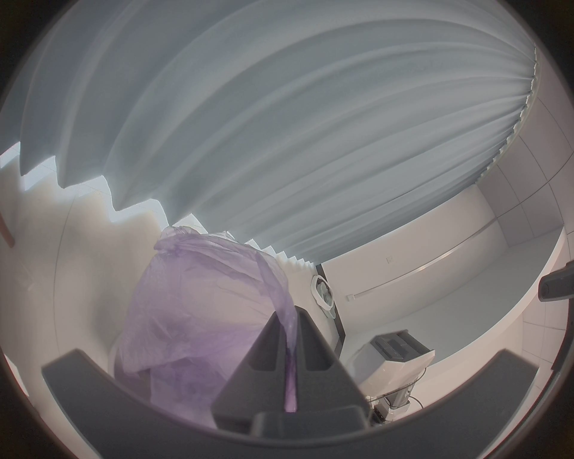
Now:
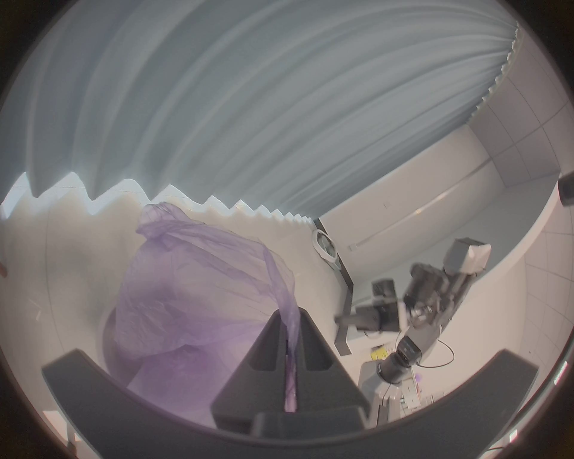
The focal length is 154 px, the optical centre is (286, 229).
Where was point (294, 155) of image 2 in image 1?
[309, 210]
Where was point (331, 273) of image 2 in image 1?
[325, 321]
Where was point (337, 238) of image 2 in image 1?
[336, 287]
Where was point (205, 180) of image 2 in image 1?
[224, 218]
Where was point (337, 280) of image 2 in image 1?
[330, 329]
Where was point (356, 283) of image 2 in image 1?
[348, 334]
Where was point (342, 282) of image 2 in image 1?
[334, 331]
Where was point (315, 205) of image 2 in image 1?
[320, 253]
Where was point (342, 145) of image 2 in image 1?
[354, 205]
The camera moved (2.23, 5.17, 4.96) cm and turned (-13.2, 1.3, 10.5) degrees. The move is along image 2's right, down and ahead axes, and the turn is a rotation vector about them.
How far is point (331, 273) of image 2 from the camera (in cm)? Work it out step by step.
In image 1: (325, 321)
Lens distortion: too large to triangulate
Estimated depth ≈ 167.1 cm
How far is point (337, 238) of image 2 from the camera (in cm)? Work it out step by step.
In image 1: (336, 287)
Lens distortion: small
Corrected for the turn = (336, 287) rotated by (13.2, -1.3, -10.5) degrees = (336, 240)
Shift in y = 240 - 238 = 2 px, too small to triangulate
Estimated depth ≈ 193.2 cm
